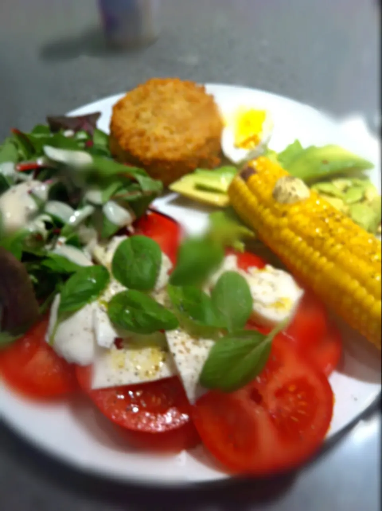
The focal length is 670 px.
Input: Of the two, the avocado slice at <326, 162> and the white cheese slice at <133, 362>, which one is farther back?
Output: avocado slice
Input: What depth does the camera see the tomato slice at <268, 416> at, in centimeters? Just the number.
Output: 34.2
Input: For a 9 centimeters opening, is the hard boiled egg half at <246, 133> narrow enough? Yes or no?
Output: Yes
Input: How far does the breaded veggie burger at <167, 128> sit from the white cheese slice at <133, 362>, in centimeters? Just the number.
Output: 17.7
